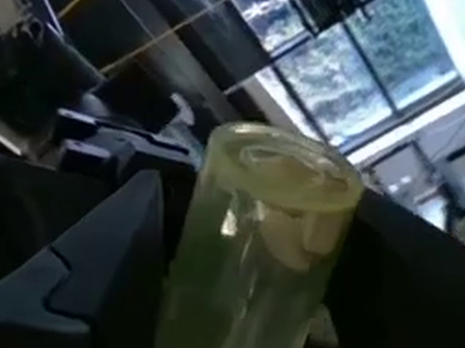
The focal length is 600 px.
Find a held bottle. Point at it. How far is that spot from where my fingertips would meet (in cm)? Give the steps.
Where the fingertips would meet: at (237, 199), depth ≈ 11.0 cm
Held bottle: at (251, 256), depth ≈ 8.3 cm
Ahead = object depth − fingertip depth = 8.3 − 11.0 = -2.7 cm
Right of the fingertips ≈ -0.1 cm
Down from the fingertips ≈ 0.3 cm
Total distance = √(ahead² + right² + down²) = √((-2.7)² + (-0.1)² + 0.3²) = 2.7 cm
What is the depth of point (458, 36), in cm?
462.7
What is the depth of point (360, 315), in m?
0.08
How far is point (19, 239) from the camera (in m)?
0.14
